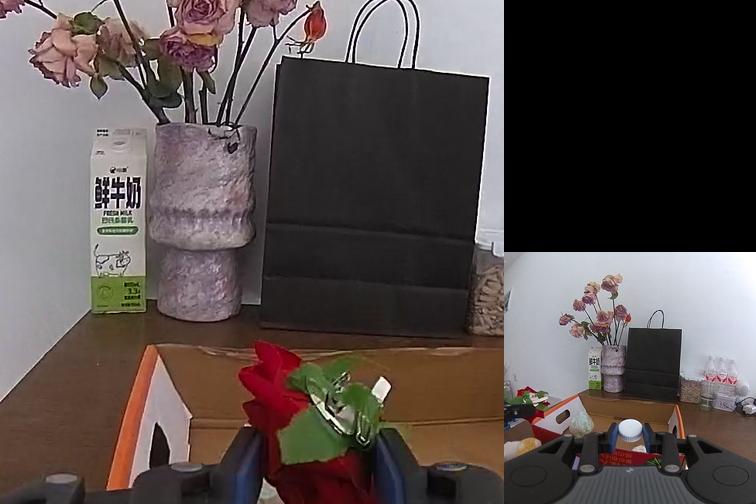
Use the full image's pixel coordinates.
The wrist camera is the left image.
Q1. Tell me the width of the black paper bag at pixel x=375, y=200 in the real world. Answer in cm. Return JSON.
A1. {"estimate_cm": 26}

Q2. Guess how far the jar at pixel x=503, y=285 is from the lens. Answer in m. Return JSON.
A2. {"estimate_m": 0.72}

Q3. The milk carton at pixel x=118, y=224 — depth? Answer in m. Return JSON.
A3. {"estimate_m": 0.69}

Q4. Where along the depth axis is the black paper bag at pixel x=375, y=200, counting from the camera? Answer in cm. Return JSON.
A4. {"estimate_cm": 68}

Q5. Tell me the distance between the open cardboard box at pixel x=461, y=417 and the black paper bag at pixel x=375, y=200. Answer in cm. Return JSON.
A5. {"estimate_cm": 29}

